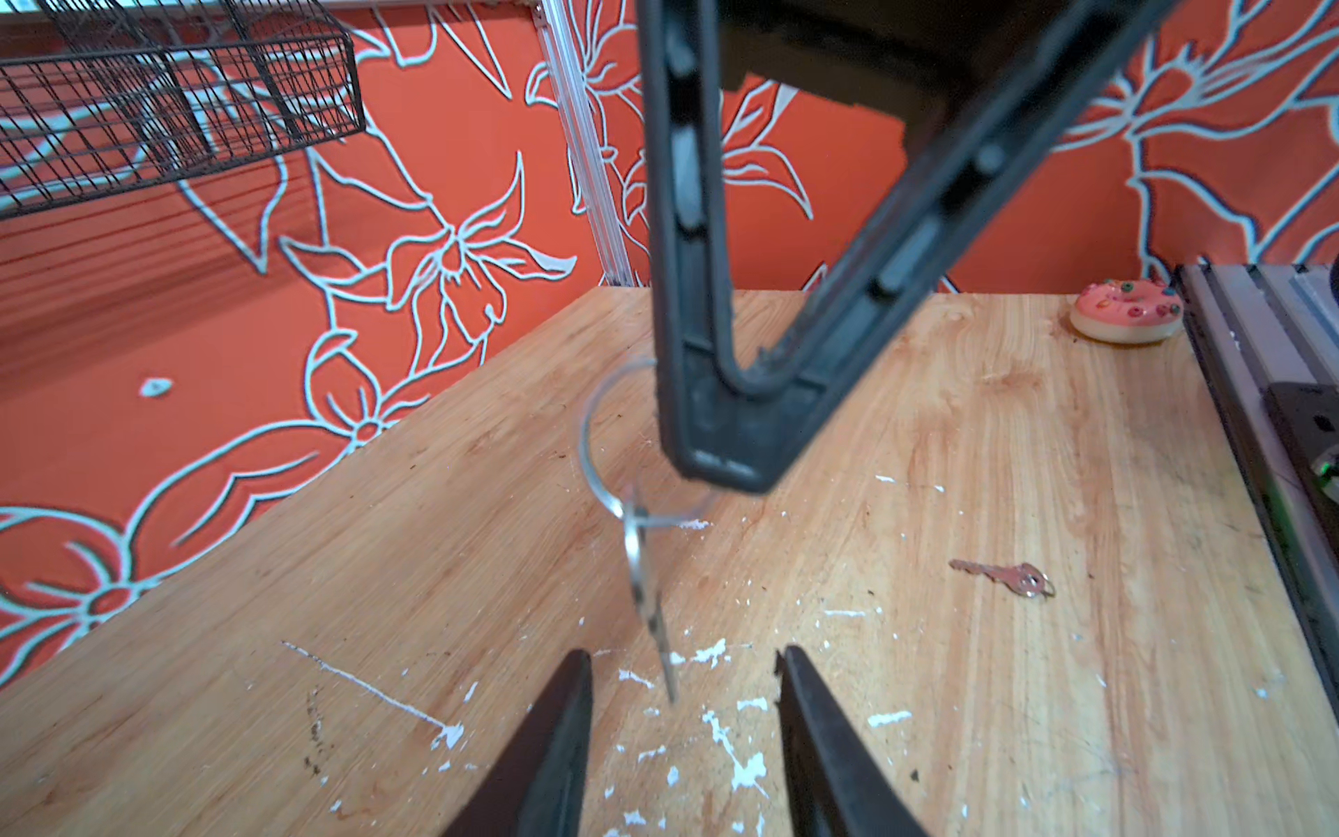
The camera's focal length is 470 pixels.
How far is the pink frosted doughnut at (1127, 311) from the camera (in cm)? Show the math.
Physical span: about 5.5 cm
Edges: (1125, 280), (1125, 344)
Apparent span = 344 - 280 = 64 px
Distance from the camera = focal length * physical span / apparent span = 470 * 5.5 / 64 = 40.4 cm
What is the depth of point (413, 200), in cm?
56.5
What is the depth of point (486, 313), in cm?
66.3
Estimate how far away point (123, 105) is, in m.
0.36
